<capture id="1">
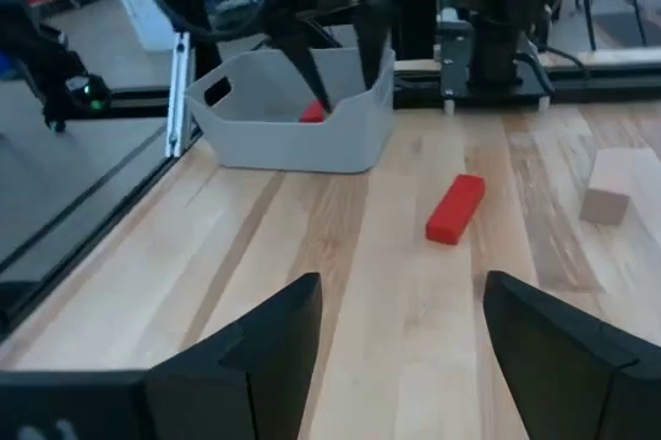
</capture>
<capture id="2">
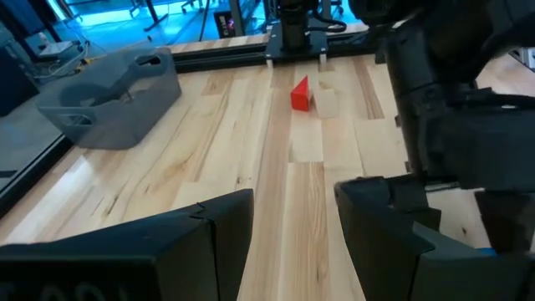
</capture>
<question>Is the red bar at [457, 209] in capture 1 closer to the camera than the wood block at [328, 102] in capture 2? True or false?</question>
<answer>true</answer>
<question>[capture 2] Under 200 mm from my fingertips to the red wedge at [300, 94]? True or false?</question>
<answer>false</answer>
